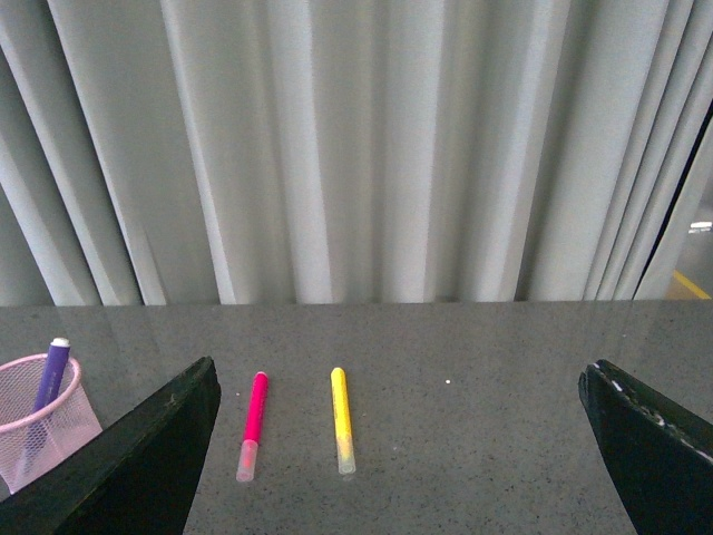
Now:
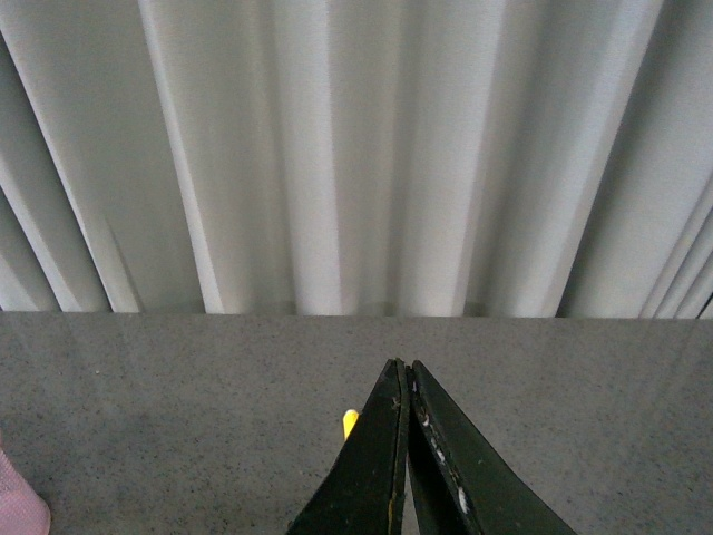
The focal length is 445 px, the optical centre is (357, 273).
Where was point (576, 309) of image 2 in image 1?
[531, 295]
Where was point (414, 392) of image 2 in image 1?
on the gripper
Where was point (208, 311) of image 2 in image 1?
[223, 303]
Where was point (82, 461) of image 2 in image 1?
[129, 407]
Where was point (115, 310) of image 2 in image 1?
[147, 303]
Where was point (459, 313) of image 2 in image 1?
[430, 300]
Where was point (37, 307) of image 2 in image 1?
[84, 302]
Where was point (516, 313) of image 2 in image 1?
[478, 299]
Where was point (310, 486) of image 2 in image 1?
[304, 420]
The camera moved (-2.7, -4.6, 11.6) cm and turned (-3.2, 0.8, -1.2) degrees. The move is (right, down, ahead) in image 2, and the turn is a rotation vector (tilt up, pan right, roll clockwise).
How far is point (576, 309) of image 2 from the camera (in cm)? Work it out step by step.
In image 1: (531, 295)
Lens distortion: small
With the camera's turn undone = (531, 295) rotated by (3.2, -0.8, 1.2) degrees = (523, 274)
Shift in x = 523 - 576 = -53 px
Pixels from centre = 523 - 357 = 166 px
Depth = (focal length × move right - pixels from centre × move ahead) / shift = (445 × (-2.7) - 166 × 11.6) / (-53) = (-1201.5 - 1925.6) / (-53) = -3127.1 / (-53) = 59.0 cm
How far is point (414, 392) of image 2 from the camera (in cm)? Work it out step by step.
In image 1: it moves with the camera, so can't triangulate
Depth by eye ≈ 8.5 cm
